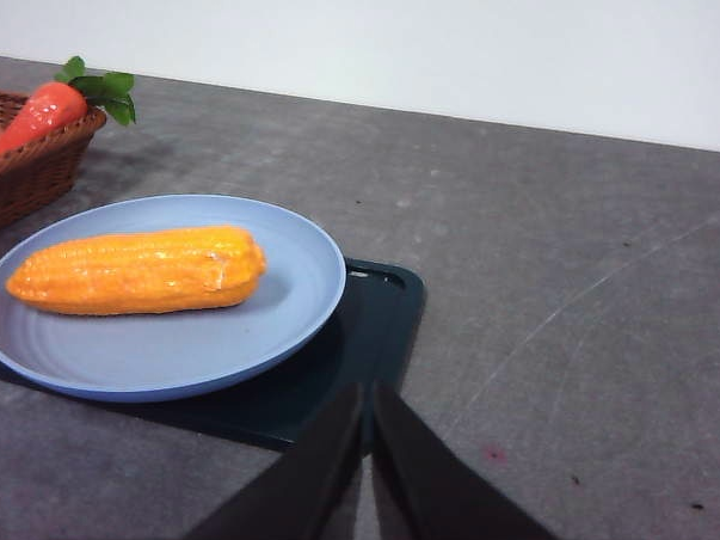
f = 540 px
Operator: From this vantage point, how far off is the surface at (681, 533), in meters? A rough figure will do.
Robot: Approximately 0.23 m.
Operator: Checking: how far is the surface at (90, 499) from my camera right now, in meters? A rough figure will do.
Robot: I'd say 0.23 m.
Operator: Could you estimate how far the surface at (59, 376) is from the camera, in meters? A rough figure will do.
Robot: I'd say 0.27 m.
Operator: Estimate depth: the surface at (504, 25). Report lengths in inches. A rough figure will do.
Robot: It's about 25 in away.
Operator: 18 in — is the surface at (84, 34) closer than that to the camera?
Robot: no
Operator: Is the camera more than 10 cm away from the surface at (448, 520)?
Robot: no
